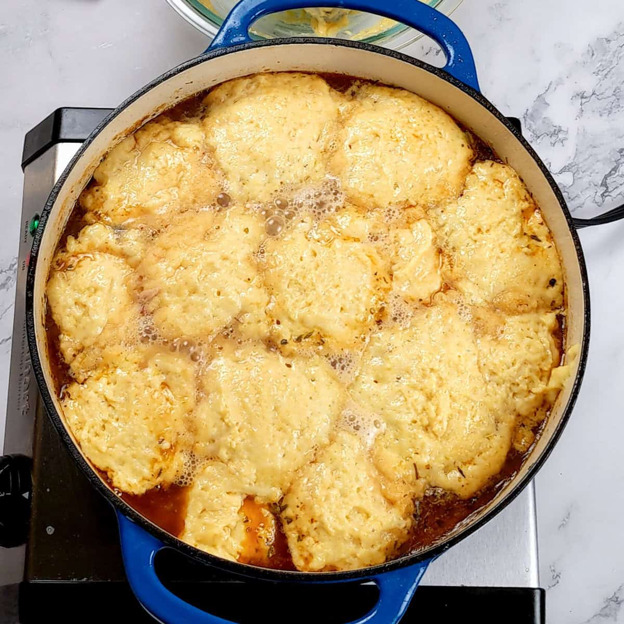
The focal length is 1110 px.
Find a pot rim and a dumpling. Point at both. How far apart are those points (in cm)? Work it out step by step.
Pot rim: at (257, 570), depth ≈ 57.9 cm
Dumpling: at (433, 402), depth ≈ 61.4 cm
Gap in the image plane ≈ 12.8 cm
Depth gap = 61.4 - 57.9 = 3.5 cm
Straight-line distance = √(gap in the image plane² + depth gap²) = √(12.8² + 3.5²) = 13.3 cm
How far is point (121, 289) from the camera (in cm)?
61.6
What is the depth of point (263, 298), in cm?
61.7
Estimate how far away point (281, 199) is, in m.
0.630
